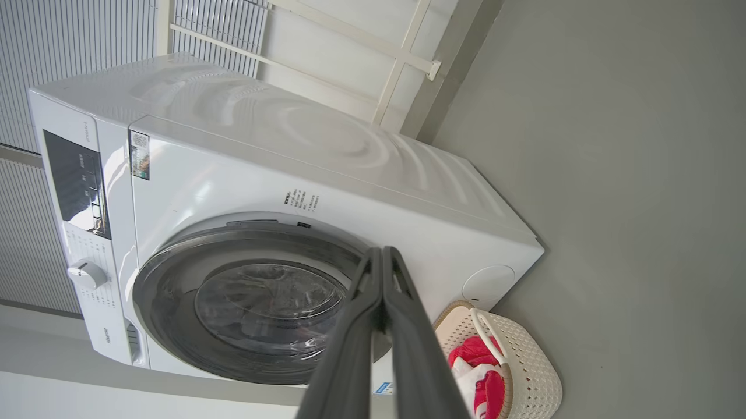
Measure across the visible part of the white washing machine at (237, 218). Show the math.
Real span ≈ 89.0 cm
Edge pixels: (67, 257), (471, 166)
Apparent span = √((471 − 67)² + (257 − 166)²) = 414 px
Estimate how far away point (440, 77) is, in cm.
114.0
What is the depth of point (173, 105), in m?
0.437
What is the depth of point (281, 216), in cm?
44.6
